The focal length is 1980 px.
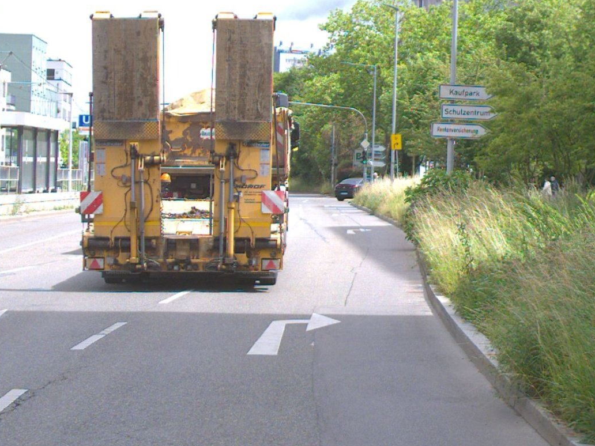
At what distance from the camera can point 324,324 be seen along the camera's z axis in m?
19.8

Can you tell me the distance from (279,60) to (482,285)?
19.7 ft

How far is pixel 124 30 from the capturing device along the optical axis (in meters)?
24.1

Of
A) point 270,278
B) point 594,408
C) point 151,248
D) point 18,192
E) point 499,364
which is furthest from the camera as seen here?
point 18,192

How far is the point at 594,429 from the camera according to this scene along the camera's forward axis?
35.0 ft

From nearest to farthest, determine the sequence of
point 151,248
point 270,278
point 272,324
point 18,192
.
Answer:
point 272,324, point 151,248, point 270,278, point 18,192

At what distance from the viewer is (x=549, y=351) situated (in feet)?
40.1

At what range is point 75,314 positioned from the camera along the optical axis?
2086 cm

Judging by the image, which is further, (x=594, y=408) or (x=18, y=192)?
(x=18, y=192)

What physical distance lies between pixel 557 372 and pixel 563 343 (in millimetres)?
180

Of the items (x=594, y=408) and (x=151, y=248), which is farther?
(x=151, y=248)

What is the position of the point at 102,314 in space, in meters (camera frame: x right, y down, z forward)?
(-2.07, 0.97, 21.03)

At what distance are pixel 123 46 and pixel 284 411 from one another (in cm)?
1197

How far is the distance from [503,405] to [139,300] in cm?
1052

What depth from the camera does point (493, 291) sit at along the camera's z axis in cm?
1887

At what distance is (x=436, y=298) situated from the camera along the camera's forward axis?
958 inches

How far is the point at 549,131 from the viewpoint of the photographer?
135ft

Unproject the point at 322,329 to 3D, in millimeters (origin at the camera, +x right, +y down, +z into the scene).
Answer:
(247, 1038, 19423)

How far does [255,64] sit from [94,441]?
43.9 ft

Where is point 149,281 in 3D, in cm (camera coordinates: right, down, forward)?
(-197, 77, 2623)

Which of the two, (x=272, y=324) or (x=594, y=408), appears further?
(x=272, y=324)

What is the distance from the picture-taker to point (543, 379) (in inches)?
482

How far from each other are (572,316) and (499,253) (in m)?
9.19
